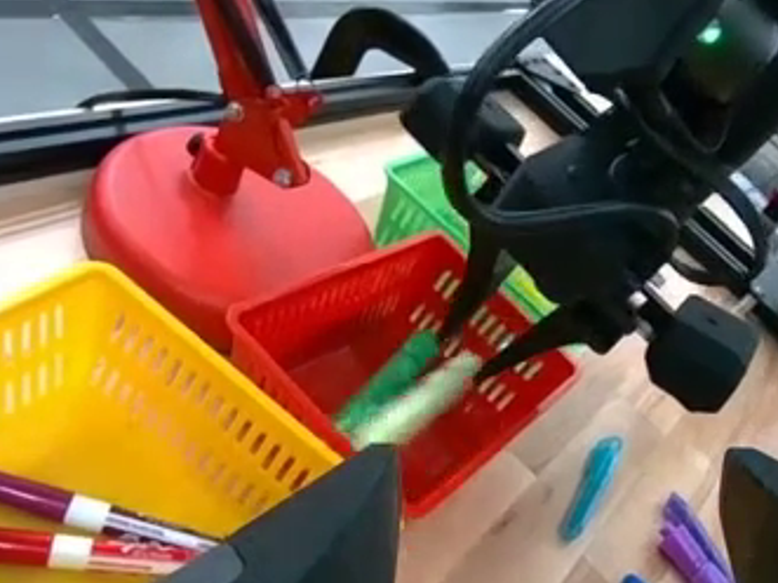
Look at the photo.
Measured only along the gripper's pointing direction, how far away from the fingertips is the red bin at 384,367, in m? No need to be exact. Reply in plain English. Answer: Along where the gripper points, the separation between its tips and the red bin at 384,367 is 0.27 m.
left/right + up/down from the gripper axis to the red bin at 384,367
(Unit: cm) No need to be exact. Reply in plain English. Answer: The alignment correction needed for the red bin at 384,367 in the gripper's own frame is 7 cm to the left and 8 cm down.
